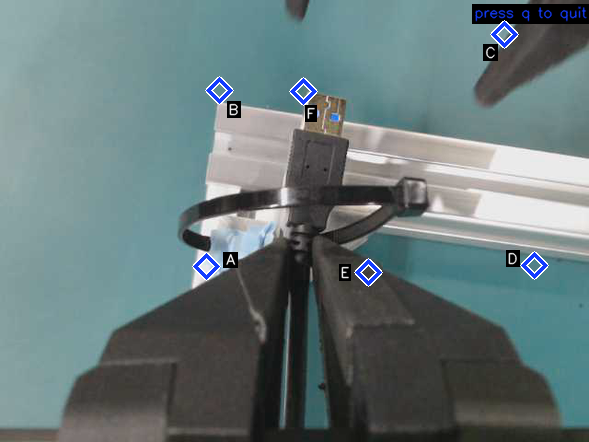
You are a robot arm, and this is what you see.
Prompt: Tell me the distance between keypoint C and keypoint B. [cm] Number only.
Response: 11.5

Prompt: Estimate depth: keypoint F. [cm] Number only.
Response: 22.2

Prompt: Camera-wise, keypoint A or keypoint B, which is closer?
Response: keypoint A

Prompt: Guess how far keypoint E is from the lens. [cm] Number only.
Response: 11.6

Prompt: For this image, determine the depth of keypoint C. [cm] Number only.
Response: 23.6

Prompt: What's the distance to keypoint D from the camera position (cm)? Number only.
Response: 21.1

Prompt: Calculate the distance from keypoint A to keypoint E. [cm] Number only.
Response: 7.0

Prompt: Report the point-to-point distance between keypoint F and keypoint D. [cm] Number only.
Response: 10.4

